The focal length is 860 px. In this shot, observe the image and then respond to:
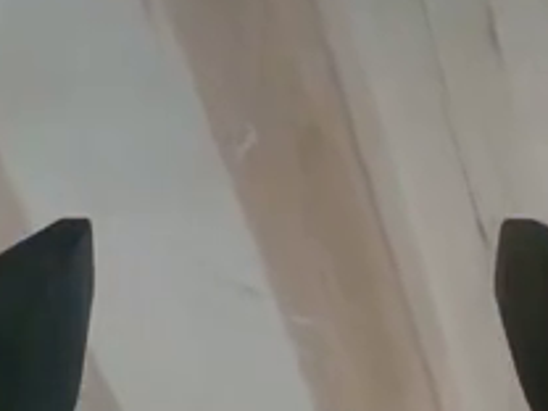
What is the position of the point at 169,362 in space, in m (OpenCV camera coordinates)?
(-0.024, 0.034, 0.195)

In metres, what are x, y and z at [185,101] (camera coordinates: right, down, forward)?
(-0.019, -0.022, 0.181)

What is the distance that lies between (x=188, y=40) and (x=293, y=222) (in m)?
0.053

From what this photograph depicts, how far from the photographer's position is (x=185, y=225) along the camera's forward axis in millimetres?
189

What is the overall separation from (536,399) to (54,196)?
0.103 metres

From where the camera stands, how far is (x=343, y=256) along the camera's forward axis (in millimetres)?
217

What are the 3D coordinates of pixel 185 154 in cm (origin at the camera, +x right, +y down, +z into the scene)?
(-1.9, -1.1, 18.4)

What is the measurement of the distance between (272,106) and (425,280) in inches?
2.83

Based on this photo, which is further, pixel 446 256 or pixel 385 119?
pixel 446 256

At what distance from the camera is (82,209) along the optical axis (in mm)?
174

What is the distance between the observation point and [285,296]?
0.689 ft

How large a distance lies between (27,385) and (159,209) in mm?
104

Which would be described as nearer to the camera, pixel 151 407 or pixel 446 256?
pixel 151 407

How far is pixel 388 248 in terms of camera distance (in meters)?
0.226

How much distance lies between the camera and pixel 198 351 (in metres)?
0.199

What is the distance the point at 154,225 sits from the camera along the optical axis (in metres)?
0.184

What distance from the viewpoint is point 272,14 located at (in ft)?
0.618

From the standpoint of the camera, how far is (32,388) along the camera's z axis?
0.274 feet

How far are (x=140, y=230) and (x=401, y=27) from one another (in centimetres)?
8.2
